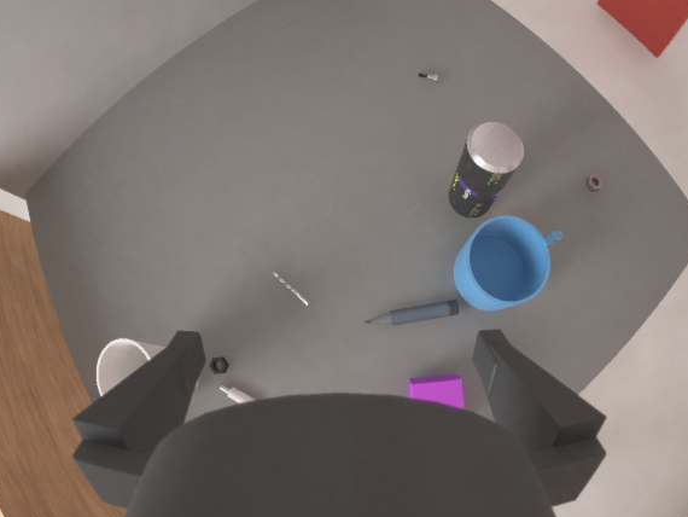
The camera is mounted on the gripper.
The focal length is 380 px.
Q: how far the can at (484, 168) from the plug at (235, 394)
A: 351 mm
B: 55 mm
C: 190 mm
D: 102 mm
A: A
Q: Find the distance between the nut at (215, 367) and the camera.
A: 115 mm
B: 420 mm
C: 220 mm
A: B
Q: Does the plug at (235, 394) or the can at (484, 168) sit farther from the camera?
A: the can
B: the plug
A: B
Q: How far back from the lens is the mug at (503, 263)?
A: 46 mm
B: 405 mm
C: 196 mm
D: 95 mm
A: B
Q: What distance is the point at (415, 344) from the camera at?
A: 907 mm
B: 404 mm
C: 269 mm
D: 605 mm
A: B
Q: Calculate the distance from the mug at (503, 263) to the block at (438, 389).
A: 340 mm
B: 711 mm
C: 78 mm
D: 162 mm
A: D
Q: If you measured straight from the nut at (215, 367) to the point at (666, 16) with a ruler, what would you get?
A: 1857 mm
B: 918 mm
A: A
